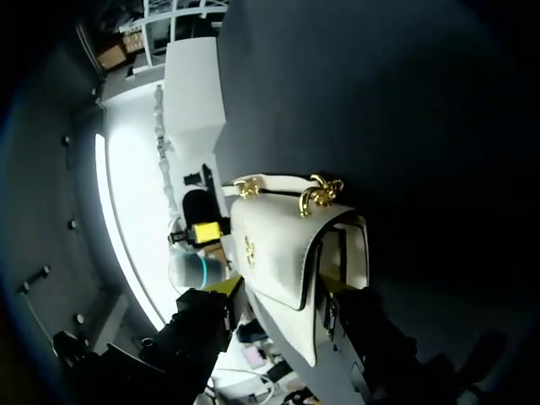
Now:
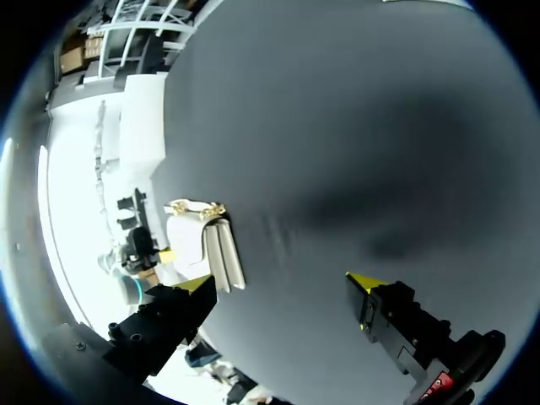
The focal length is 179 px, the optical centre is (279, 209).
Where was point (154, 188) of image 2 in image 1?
[218, 162]
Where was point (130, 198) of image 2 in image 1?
[197, 174]
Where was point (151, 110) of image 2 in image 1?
[203, 72]
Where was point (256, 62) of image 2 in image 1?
out of view
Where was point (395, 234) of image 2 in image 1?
out of view
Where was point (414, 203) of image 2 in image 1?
out of view
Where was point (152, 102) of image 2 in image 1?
[203, 64]
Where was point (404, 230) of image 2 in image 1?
out of view
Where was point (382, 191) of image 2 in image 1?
out of view
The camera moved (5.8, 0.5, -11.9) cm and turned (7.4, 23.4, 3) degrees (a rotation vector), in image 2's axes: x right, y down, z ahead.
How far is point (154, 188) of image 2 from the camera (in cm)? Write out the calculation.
Match in image 1: (218, 162)
Lens distortion: too large to triangulate
Depth ≈ 59.6 cm
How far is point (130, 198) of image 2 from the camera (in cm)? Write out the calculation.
Match in image 1: (197, 174)
Lens distortion: too large to triangulate
Depth ≈ 151.0 cm
